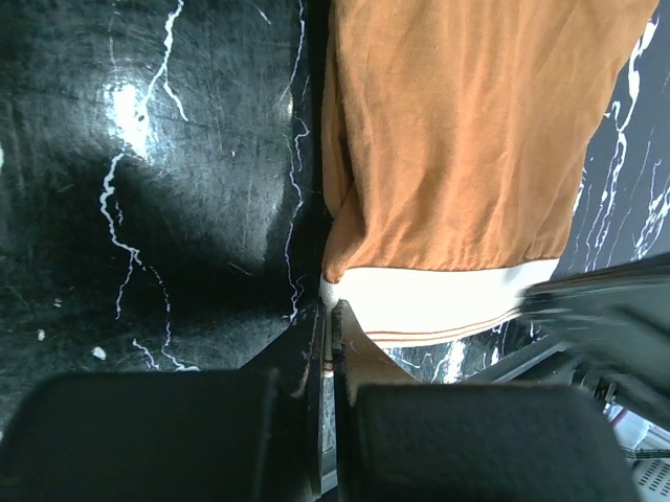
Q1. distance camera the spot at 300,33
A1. 4.6 inches.

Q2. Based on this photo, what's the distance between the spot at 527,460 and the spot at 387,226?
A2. 4.9 inches.

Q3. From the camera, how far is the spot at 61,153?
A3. 3.7 inches.

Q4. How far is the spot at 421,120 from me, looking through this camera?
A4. 5.7 inches.

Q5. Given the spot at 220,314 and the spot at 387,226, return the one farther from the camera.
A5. The spot at 387,226.

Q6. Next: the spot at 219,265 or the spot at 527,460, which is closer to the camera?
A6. The spot at 527,460.

